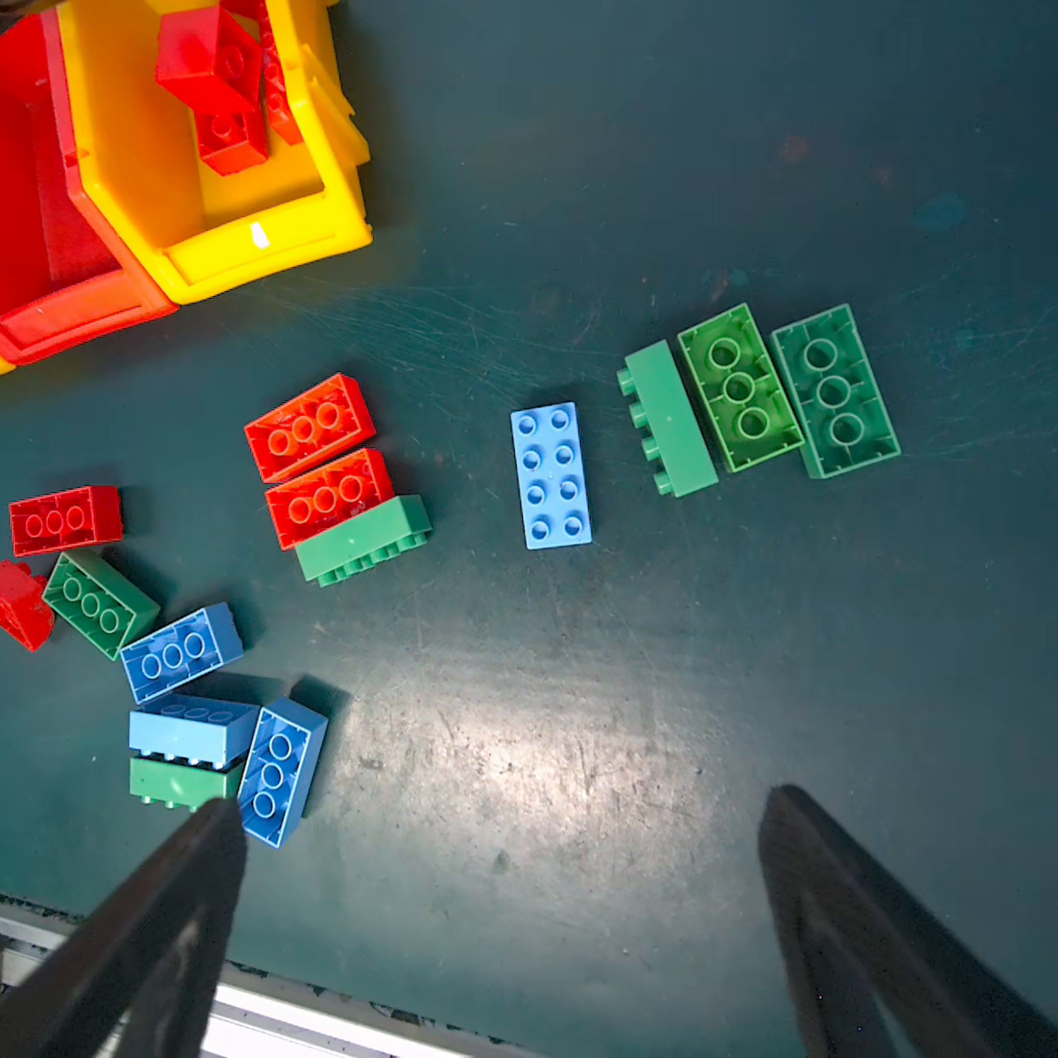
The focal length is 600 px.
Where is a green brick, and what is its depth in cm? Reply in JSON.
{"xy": [738, 387], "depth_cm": 27.3}
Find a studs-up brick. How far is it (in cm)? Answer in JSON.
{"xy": [544, 428], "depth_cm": 28.7}
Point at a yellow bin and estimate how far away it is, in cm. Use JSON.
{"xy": [209, 255], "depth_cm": 31.0}
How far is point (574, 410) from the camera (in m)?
0.284
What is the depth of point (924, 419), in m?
0.264
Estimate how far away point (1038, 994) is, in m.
0.253
